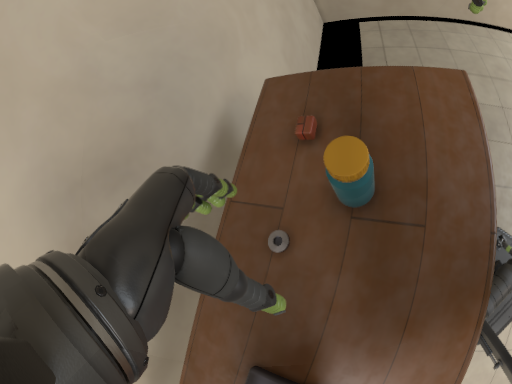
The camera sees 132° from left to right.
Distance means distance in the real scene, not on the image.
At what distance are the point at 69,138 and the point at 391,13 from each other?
2641 mm

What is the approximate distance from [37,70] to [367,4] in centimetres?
251.7

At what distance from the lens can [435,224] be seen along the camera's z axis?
0.957 feet

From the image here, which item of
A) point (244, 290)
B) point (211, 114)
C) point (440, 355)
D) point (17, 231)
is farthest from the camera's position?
point (211, 114)

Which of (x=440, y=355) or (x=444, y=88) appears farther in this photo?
(x=444, y=88)

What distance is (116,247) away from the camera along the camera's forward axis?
0.066 metres

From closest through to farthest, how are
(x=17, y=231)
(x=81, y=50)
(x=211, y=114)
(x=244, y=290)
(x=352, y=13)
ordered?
(x=244, y=290) < (x=17, y=231) < (x=81, y=50) < (x=211, y=114) < (x=352, y=13)

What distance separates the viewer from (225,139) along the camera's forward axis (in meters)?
0.817

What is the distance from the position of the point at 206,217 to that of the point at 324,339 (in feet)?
1.855

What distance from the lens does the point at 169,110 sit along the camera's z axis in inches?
23.36

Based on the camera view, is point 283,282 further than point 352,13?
No

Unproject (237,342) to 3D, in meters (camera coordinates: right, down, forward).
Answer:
(-0.039, 0.316, 0.393)

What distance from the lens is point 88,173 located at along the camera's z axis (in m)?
0.416

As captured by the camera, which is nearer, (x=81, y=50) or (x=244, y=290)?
(x=244, y=290)

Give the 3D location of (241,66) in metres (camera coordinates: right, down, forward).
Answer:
(-0.062, -0.535, 0.844)

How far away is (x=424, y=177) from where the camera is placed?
0.326 meters

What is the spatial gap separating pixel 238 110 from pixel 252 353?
2.708 feet

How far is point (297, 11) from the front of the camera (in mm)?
1290

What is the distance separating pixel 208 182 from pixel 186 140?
553 mm

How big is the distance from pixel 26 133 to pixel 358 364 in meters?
0.774

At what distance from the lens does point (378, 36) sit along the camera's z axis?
144.3 cm

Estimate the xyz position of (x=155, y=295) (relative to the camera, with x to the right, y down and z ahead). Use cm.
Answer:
(-3.6, 3.7, 6.8)

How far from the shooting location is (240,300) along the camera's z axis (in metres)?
0.123
